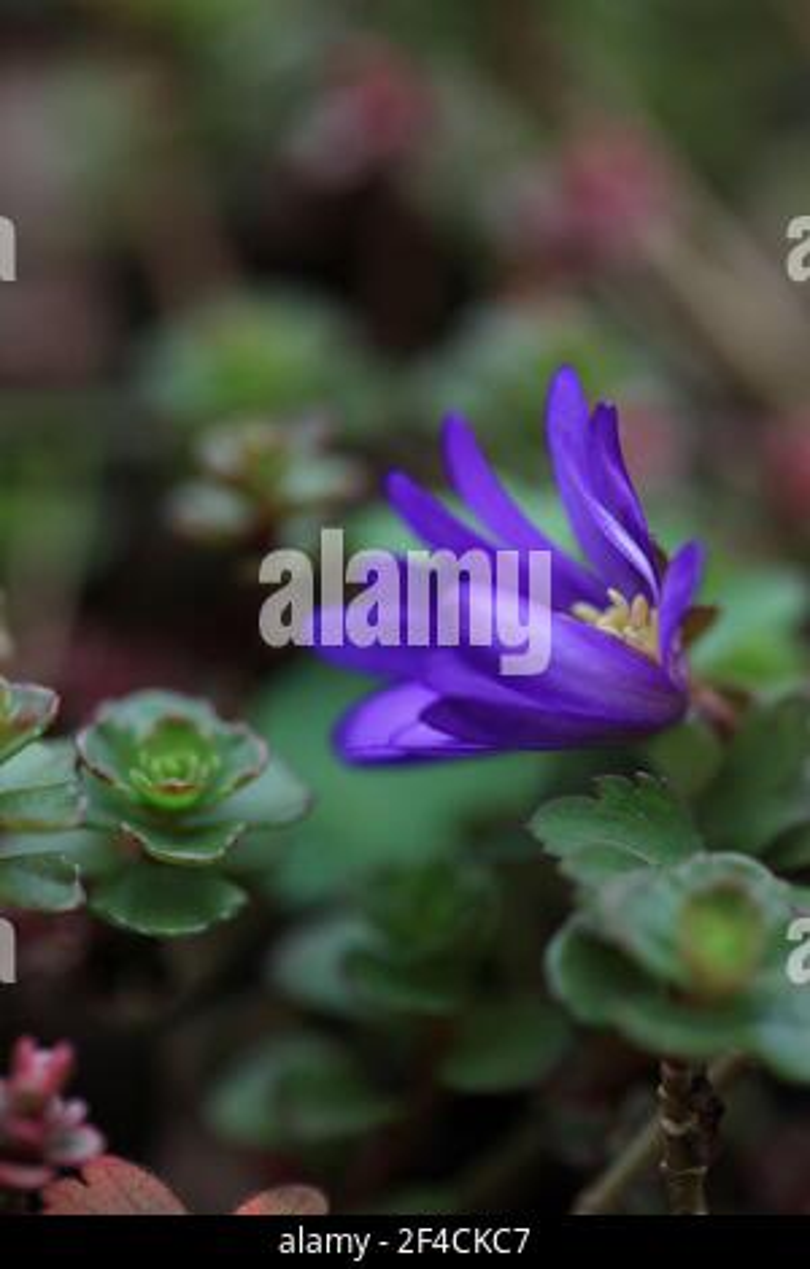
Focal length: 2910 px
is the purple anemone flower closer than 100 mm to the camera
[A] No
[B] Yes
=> A
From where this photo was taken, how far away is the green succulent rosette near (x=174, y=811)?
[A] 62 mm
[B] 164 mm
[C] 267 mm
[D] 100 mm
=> C
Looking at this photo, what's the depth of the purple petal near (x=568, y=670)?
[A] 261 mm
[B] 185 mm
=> A
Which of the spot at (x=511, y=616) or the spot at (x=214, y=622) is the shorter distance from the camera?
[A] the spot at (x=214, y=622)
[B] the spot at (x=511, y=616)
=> B
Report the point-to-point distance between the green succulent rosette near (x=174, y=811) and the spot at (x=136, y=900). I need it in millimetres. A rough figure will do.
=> 9 mm.
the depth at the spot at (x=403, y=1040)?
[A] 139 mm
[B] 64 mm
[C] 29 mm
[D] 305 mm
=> D
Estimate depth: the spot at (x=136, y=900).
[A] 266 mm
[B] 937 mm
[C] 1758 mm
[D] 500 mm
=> A
